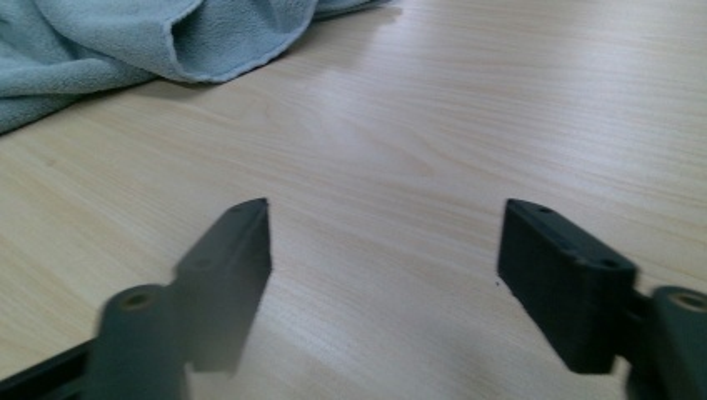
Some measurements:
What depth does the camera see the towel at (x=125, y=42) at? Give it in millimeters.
242

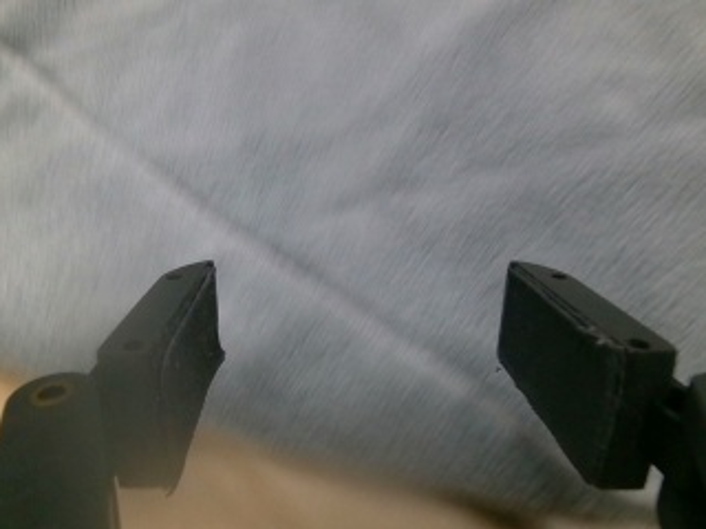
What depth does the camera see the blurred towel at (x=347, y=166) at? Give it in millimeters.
171

